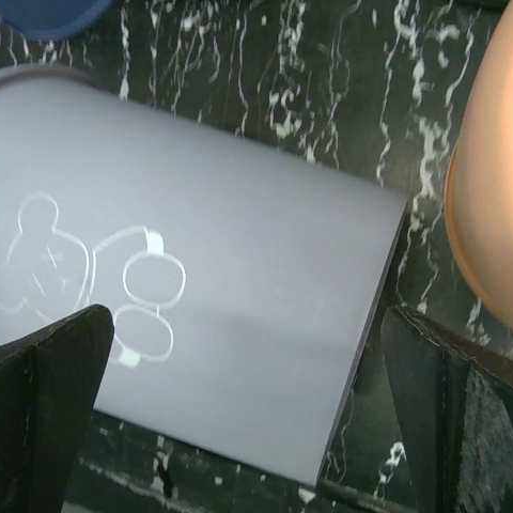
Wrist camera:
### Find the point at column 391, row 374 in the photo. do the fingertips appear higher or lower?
Higher.

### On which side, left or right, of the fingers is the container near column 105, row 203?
Left.

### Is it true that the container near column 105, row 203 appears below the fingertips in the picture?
No.

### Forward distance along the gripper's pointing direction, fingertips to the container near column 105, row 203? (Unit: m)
0.090 metres.

